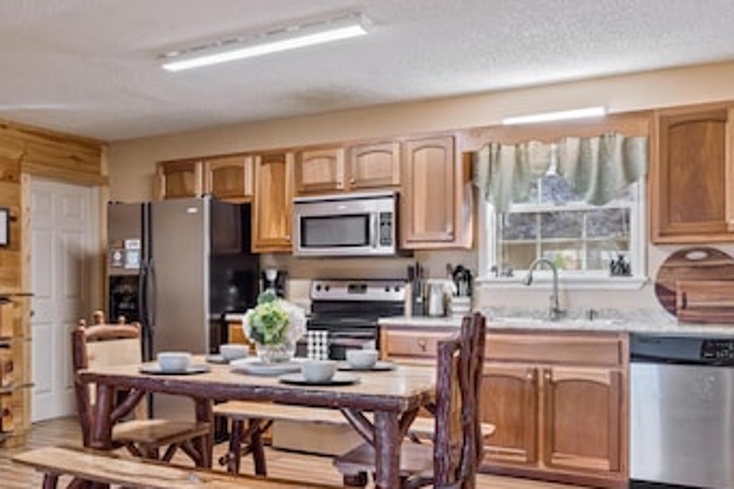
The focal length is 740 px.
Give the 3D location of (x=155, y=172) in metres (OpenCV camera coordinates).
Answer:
(-1.79, -0.61, 6.15)

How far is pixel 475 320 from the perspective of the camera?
300 centimetres

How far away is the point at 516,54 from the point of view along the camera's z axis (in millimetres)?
4277

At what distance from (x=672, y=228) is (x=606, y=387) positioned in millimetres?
1010

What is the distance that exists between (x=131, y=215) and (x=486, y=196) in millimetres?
2640

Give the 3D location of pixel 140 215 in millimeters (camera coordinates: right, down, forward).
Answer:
(-1743, -223, 5558)

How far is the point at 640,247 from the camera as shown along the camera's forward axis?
15.7ft

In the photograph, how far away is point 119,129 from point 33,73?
64.8 inches

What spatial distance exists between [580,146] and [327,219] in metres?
1.70

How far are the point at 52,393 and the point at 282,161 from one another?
2.78 meters

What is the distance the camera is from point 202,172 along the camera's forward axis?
579 cm

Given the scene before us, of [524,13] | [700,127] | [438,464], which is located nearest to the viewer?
[438,464]

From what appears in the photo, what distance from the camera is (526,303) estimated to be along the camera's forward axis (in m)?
5.03

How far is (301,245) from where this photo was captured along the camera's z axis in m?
5.37

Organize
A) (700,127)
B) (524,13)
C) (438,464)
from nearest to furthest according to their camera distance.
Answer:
(438,464), (524,13), (700,127)

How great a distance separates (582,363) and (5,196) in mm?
4235

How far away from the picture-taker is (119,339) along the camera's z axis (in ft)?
12.0

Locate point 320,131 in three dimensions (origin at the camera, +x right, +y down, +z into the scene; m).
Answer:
(-0.36, -0.84, 5.64)

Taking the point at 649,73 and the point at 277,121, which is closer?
the point at 649,73

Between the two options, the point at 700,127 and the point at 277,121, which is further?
the point at 277,121

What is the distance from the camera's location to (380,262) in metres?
5.46

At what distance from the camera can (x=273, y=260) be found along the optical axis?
229 inches

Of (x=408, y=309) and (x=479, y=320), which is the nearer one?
(x=479, y=320)
